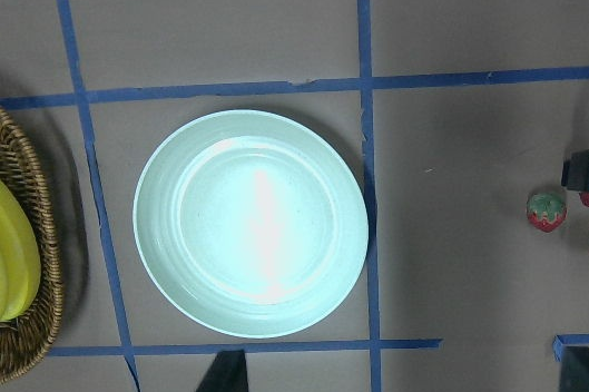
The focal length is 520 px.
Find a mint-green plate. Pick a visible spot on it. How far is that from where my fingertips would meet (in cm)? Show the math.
Where the fingertips would meet: at (402, 361), depth ≈ 15.9 cm
Mint-green plate: at (251, 226), depth ≈ 45.8 cm
Ahead = object depth - fingertip depth = 45.8 - 15.9 = 29.9 cm
Right of the fingertips ≈ -11.2 cm
Down from the fingertips ≈ -4.6 cm
Distance = √(ahead² + right² + down²) = √(29.9² + (-11.2)² + (-4.6)²) = 32.3 cm
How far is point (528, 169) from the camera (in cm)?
44.1
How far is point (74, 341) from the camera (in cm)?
50.2
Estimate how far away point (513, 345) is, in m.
0.489
